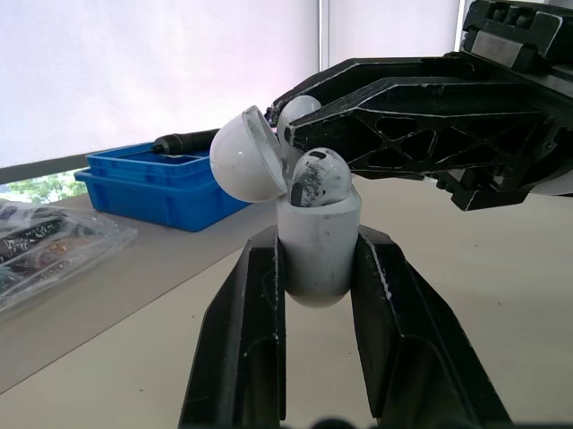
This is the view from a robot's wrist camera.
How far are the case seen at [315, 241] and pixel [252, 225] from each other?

~14.7 in

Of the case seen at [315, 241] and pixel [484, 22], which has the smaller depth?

It looks like the case seen at [315, 241] is nearer.

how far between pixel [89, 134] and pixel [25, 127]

Estimated: 4.5 in.

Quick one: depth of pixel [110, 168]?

Around 18.4 in.

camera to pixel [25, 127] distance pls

Pixel [25, 127] sits about 25.5 in away.

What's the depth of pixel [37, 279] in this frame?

Somewhere near 11.9 in.

